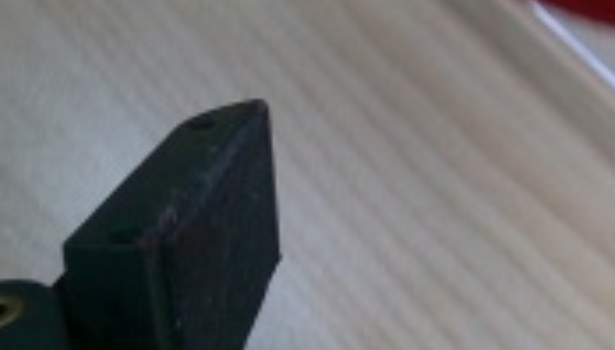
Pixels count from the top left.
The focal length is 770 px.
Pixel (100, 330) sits 7.2 cm from the camera.
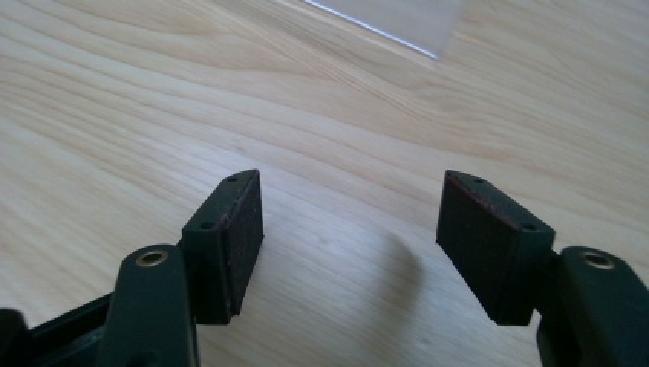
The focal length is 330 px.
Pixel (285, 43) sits 15.8 cm from the camera.
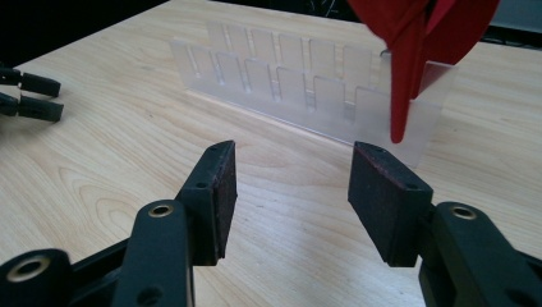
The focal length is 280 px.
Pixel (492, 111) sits 28.7 cm from the camera.
